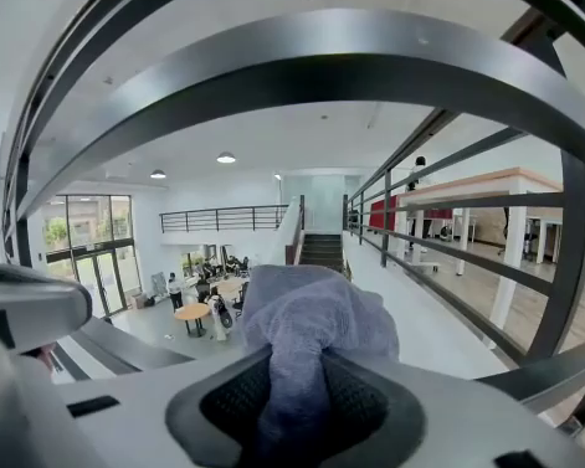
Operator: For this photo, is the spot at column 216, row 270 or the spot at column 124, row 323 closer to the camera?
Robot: spot at column 124, row 323
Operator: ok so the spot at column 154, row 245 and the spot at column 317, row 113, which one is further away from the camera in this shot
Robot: spot at column 154, row 245
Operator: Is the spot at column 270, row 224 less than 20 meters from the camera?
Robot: yes
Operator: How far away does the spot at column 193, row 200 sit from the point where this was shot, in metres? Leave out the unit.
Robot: 7.51
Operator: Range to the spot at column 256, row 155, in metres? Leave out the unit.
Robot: 6.54
